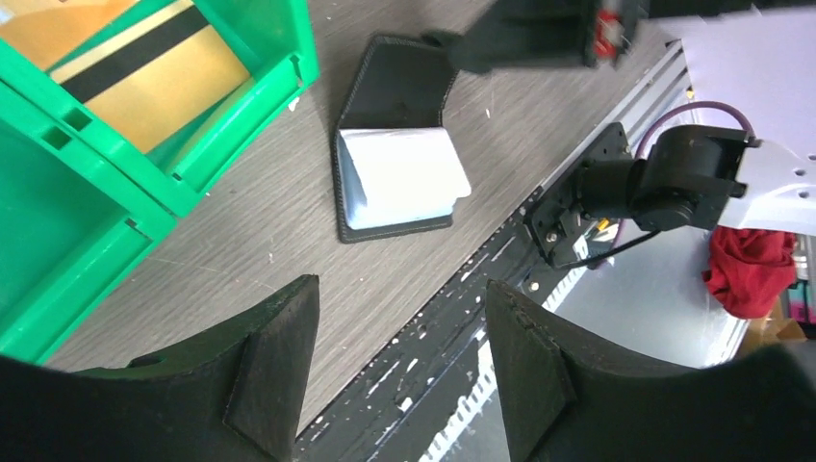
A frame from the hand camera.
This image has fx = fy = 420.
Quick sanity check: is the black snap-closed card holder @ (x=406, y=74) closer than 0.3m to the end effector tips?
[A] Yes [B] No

[A] Yes

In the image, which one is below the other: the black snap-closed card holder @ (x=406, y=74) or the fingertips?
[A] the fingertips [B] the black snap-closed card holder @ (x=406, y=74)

[A] the fingertips

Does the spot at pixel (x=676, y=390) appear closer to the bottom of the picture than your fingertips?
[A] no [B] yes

[B] yes

